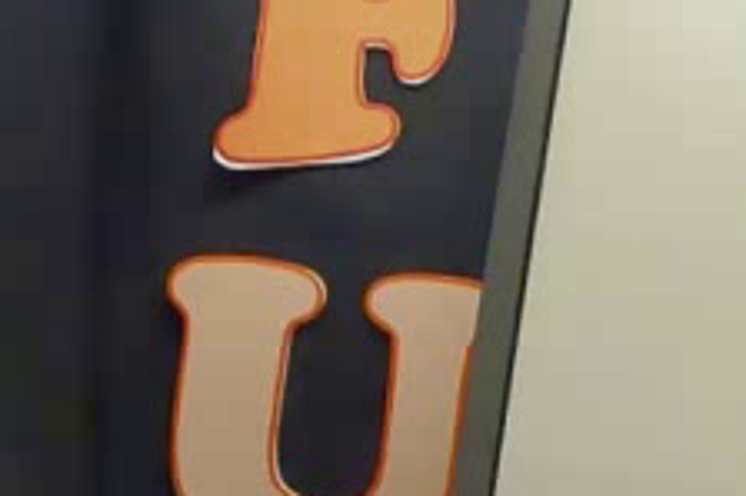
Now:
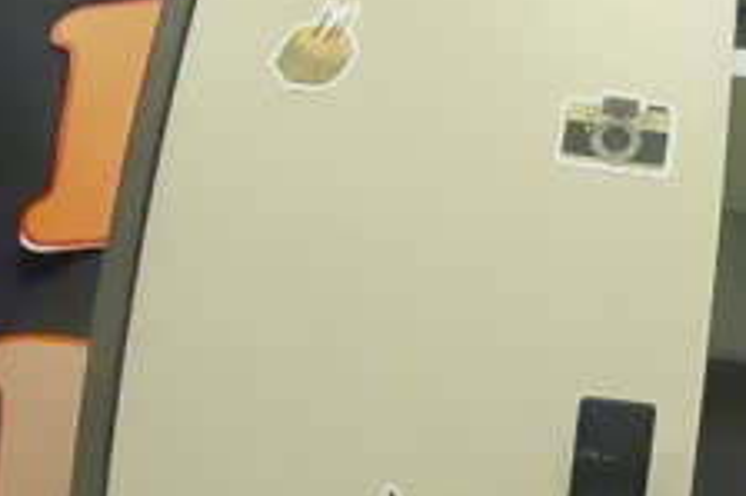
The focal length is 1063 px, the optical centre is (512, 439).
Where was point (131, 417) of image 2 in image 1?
[539, 313]
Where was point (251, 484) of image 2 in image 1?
[680, 387]
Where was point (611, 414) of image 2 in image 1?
out of view
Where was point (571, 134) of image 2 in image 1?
out of view
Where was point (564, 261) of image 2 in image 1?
out of view
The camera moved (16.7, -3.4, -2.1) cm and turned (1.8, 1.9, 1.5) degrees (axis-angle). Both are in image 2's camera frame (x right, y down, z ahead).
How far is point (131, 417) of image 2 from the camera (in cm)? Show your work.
Match in image 1: (539, 313)
Lens distortion: too large to triangulate
Depth ≈ 45.7 cm
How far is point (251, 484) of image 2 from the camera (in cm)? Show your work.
Match in image 1: (680, 387)
Lens distortion: too large to triangulate
Depth ≈ 45.2 cm
